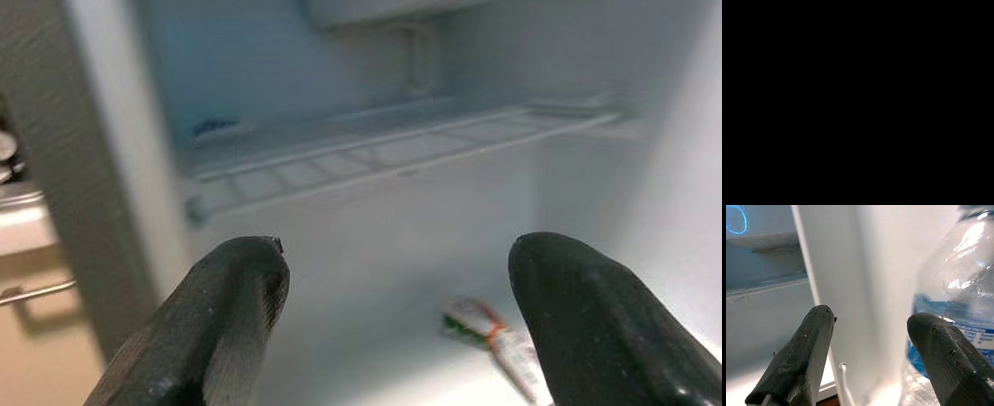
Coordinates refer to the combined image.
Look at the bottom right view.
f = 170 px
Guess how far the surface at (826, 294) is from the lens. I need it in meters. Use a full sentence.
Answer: From the viewpoint of this photo, the surface at (826, 294) is 0.179 m away.
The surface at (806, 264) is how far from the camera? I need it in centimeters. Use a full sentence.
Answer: The surface at (806, 264) is at a depth of 16.5 cm.
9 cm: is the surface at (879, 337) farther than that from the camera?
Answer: Yes
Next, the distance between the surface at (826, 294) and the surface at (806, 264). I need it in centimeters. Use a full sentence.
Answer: In the real scene, the surface at (826, 294) and the surface at (806, 264) are separated by 3.6 cm, point to point.
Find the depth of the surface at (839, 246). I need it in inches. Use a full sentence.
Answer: The distance between the lens and the surface at (839, 246) is 7.2 in.
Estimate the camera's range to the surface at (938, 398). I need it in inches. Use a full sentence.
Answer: The surface at (938, 398) has a depth from the camera of 2.8 in.
